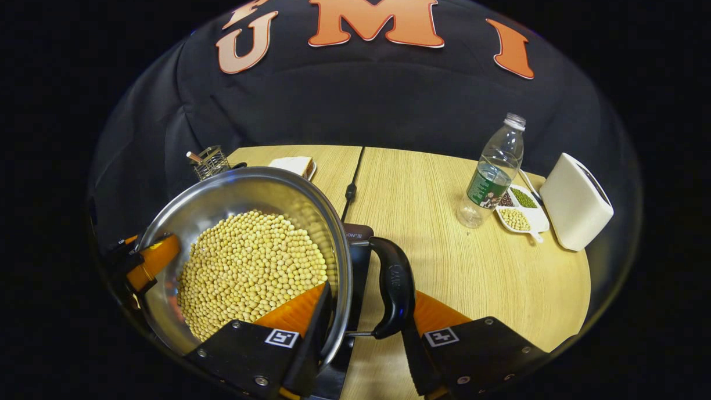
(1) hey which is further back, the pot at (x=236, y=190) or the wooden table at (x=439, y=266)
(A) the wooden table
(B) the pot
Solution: (A) the wooden table
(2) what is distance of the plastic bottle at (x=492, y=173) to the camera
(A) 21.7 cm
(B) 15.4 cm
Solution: (A) 21.7 cm
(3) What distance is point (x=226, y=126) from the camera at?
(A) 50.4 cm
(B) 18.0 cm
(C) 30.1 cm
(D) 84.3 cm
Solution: (A) 50.4 cm
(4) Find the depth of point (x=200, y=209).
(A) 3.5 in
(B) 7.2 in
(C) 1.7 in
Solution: (B) 7.2 in
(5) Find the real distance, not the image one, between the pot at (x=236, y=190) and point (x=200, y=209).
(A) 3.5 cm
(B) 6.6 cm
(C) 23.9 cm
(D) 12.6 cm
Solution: (B) 6.6 cm
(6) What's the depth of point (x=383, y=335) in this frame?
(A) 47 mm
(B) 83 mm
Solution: (B) 83 mm
